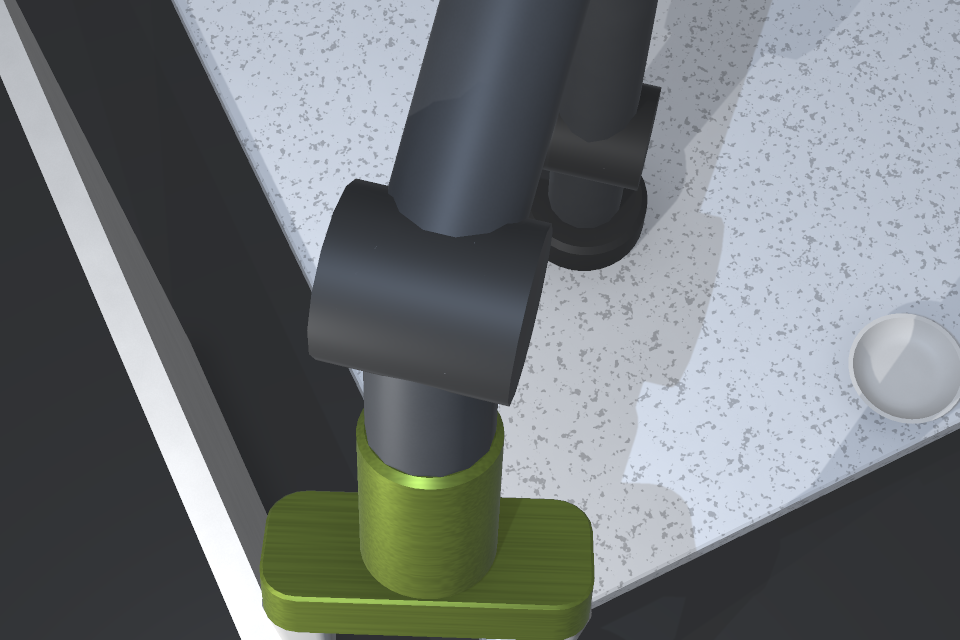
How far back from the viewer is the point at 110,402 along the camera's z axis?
1917 millimetres

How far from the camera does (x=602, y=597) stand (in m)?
1.00

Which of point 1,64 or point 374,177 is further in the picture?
point 374,177

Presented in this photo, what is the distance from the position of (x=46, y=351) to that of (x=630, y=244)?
3.575 ft

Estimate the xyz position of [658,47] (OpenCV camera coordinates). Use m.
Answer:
(0.129, -0.197, 1.138)

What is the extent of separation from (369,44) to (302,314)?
85.1cm

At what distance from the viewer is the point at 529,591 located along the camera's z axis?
632mm

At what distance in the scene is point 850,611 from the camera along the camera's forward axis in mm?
1819

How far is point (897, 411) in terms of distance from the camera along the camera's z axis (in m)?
1.03

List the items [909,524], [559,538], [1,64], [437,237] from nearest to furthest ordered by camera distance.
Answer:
[437,237] → [559,538] → [1,64] → [909,524]

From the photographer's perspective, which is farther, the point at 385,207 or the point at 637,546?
the point at 637,546

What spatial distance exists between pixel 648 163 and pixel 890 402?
0.767ft

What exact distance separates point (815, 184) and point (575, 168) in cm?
22.7

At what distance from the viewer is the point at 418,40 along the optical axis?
1141 millimetres

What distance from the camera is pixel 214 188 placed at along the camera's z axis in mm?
2021

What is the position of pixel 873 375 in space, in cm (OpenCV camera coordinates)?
(26.0, 3.7, 104.2)

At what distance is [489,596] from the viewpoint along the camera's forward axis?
62.9cm

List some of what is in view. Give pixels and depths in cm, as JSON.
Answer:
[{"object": "bowl", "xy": [906, 368], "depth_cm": 104.3}]
